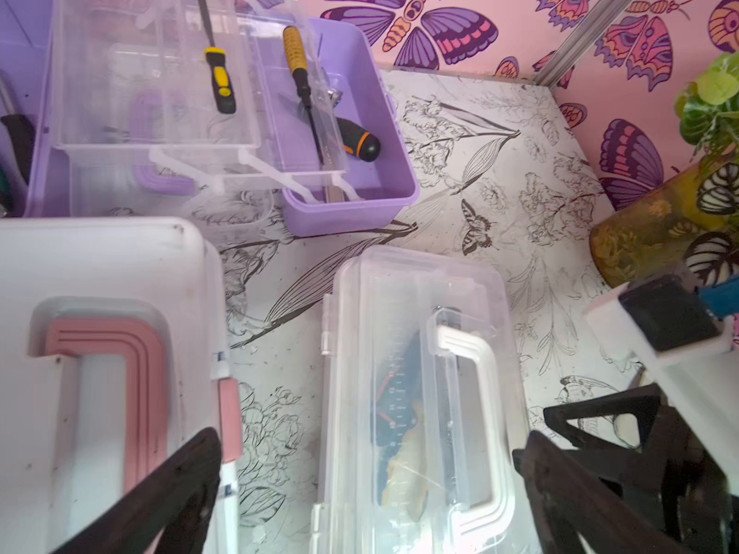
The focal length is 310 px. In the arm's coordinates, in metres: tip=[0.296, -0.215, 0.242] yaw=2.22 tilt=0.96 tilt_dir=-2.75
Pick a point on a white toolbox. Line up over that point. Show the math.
White toolbox: pixel (64, 287)
Where the gripper would land: (289, 435)
Offset right in the image ≈ -0.140 m
Offset up in the image ≈ 0.070 m
Image right, in the arm's axes = (cos(yaw), sin(yaw)) = (cos(2.22), sin(2.22)) = (-0.605, 0.797)
Image up, in the arm's axes = (-sin(yaw), cos(yaw)) = (-0.797, -0.605)
Move = offset right · image right + offset up · image up = -0.140 · (-0.605, 0.797) + 0.070 · (-0.797, -0.605) = (0.029, -0.154) m
Target = tip + move = (0.296, -0.215) + (0.029, -0.154) = (0.325, -0.369) m
Length of the move = √(0.029² + (-0.154)²) = 0.157 m
Lined up to begin with (within 0.02 m)? 0.157 ≥ 0.02, so no
